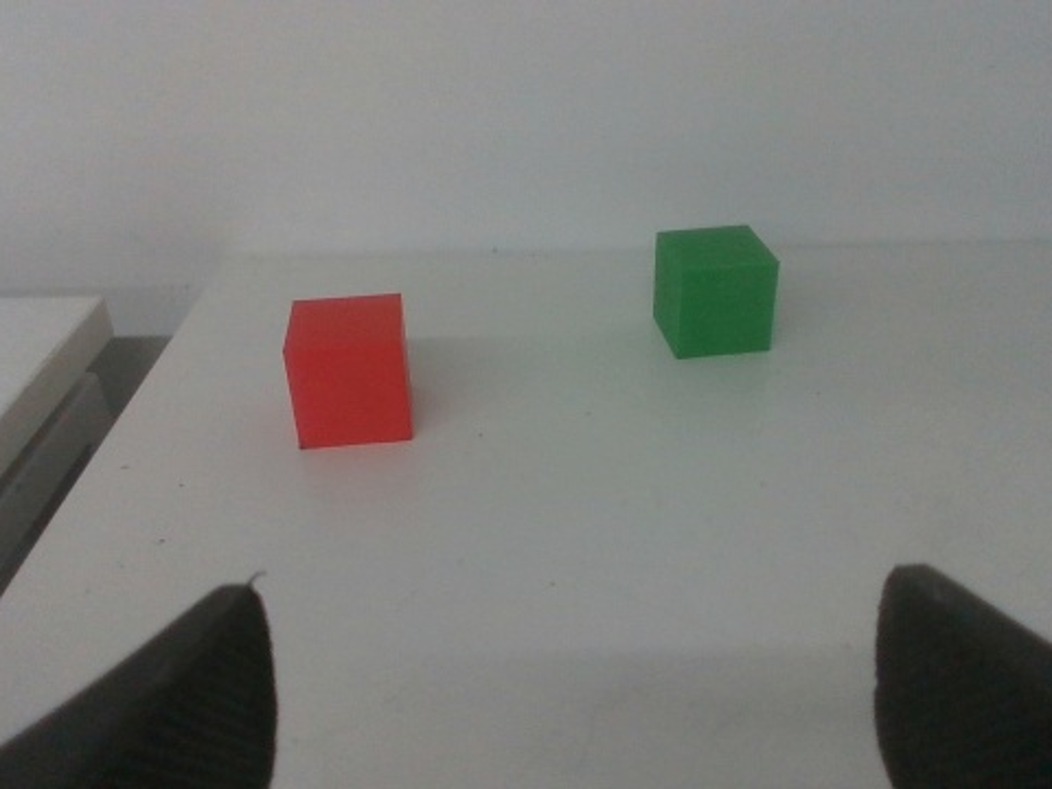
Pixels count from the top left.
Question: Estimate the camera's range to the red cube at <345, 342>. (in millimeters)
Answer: Around 432 mm

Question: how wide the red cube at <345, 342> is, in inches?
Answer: Around 2 in

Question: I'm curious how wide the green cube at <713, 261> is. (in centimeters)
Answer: Around 6 cm

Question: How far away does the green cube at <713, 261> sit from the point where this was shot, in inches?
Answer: Around 20 in

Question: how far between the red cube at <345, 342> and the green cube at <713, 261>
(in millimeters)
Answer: Around 190 mm

